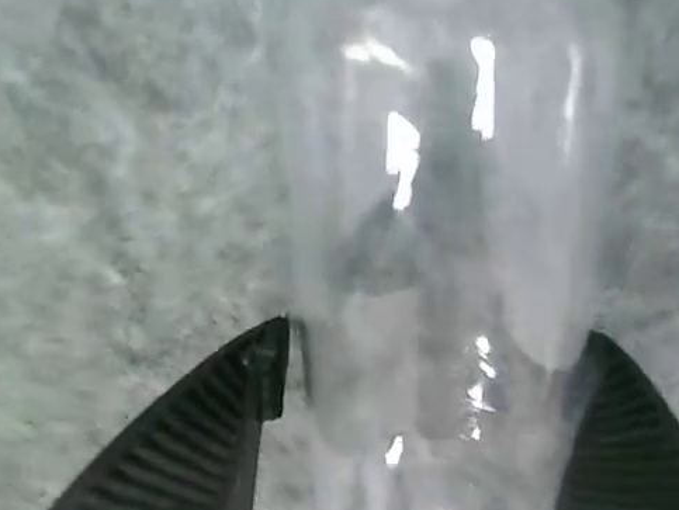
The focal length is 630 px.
Q1. What's farther from the viewpoint: point x=41, y=507 or point x=21, y=68?
A1. Point x=41, y=507.

Q2. Which is nearer to the camera, would you say: point x=266, y=394 or point x=128, y=361?
A2. Point x=266, y=394.

Q3. What's the range from the camera to point x=196, y=214?
A3. 0.12 m.

Q4. how far away is point x=495, y=263 from the camera in this shot
A4. 0.11 m.

Q5. In the actual world, point x=128, y=361 is how far from point x=21, y=68?
A5. 0.06 m.

Q6. Distance of point x=204, y=280 from the lens?
A6. 0.12 m.

Q7. How far is point x=41, y=507 away from point x=266, y=394?
A7. 0.08 m.

Q8. What's the straight distance from point x=204, y=280 over to point x=495, y=263?
A8. 0.06 m.

